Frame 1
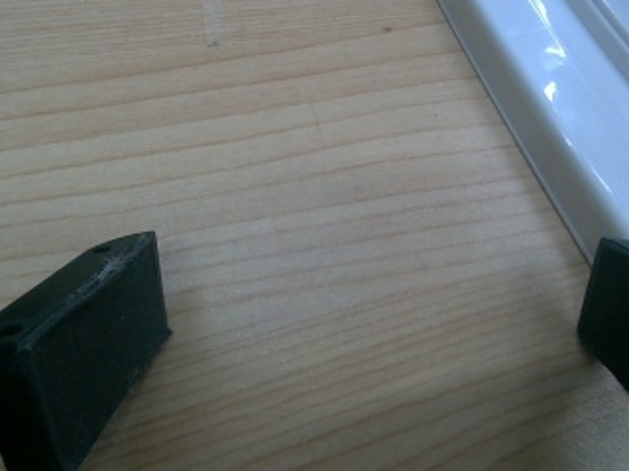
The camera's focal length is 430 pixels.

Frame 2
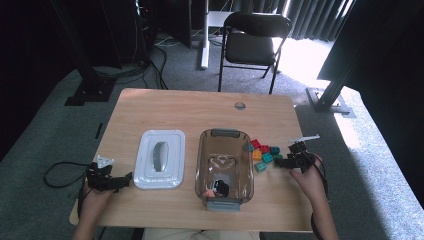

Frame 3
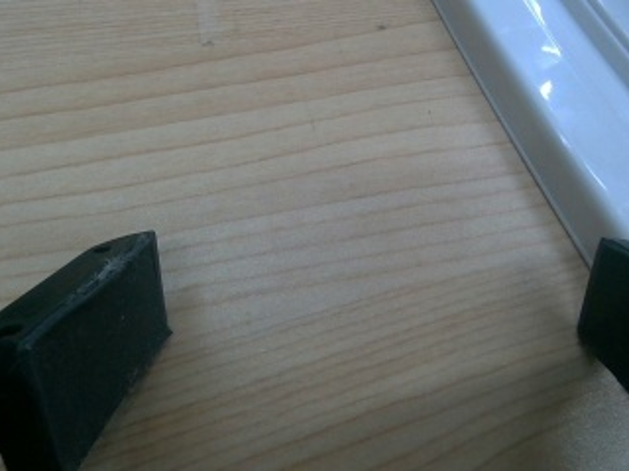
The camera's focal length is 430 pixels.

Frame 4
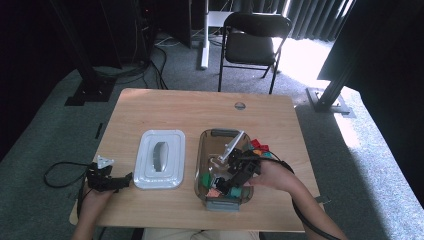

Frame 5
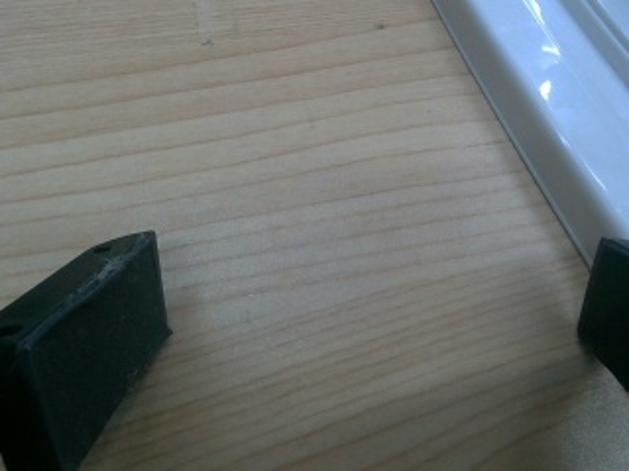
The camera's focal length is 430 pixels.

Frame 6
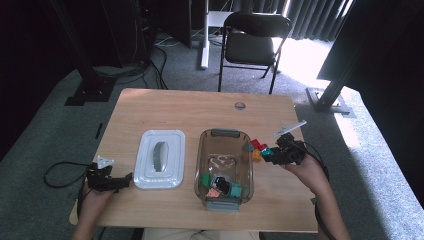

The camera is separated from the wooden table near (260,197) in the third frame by 11.2cm.
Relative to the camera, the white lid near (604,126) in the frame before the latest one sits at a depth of 11.3cm.
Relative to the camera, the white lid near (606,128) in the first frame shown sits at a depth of 11.2cm.
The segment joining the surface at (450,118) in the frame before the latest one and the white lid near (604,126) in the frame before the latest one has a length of 4.1cm.
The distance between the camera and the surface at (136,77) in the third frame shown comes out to 13.0cm.
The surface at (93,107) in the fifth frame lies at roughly 12.6cm from the camera.
